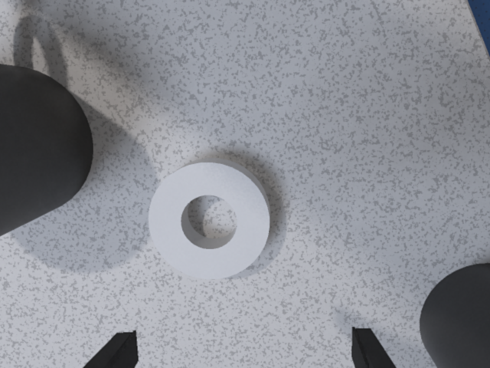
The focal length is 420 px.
the roll of tape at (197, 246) approach-axis distance ahead of gripper: 0.12 m
distance from fingertips to the mug at (16, 139): 0.13 m
TCP lateral offset to the roll of tape: 0.04 m left
the point at (56, 274) horizontal side vs hand: left
L/R of the point at (401, 280) w.r.t. gripper: right
lateral correction for the point at (419, 136): right
